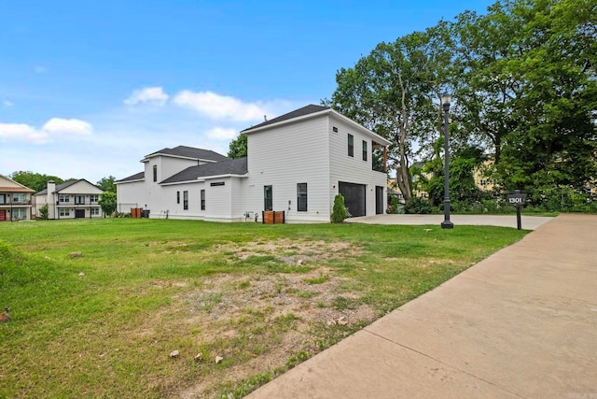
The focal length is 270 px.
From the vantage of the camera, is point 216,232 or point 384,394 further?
point 216,232

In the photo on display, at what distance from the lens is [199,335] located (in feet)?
7.46

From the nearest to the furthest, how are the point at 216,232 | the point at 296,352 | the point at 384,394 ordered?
1. the point at 384,394
2. the point at 296,352
3. the point at 216,232

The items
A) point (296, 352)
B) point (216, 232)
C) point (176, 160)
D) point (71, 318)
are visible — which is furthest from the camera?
point (176, 160)

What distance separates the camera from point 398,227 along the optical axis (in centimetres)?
1042

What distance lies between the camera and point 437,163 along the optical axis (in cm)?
2244

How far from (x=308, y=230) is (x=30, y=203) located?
2280 inches

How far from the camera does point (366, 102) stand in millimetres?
25938

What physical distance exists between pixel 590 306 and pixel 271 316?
10.9ft

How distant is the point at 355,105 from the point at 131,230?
22533 mm

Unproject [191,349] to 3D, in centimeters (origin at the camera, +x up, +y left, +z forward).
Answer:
(-115, 82, 205)

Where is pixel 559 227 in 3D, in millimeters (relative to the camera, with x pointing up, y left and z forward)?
(-966, -9003, 9234)

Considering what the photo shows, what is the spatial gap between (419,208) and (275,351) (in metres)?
22.0

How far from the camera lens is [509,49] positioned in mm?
19531

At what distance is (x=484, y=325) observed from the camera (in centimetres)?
238

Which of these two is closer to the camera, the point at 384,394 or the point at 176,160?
the point at 384,394

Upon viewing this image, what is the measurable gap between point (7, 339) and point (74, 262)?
3.11 metres

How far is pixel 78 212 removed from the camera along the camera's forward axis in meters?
48.8

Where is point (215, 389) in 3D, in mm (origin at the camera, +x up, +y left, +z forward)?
(-1149, 506, 1622)

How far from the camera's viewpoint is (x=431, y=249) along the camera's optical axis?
19.4 feet

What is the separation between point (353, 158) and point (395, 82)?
14.6 meters

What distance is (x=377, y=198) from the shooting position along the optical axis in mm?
19344

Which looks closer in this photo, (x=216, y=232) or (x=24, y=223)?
(x=216, y=232)
